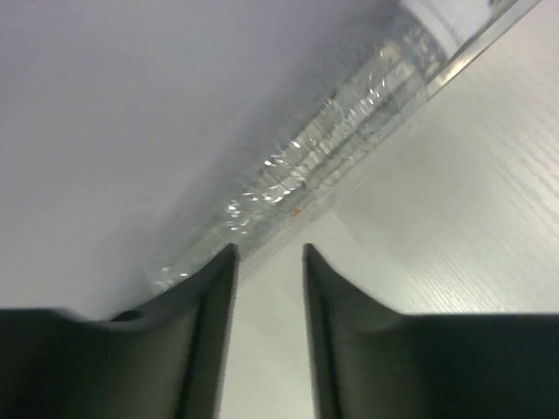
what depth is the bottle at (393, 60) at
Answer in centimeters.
16.0 cm
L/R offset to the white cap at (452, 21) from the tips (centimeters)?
right: 8.5 cm
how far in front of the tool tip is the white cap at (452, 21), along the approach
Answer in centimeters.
8.4 cm
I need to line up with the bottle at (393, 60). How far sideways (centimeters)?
right: 6.0 cm
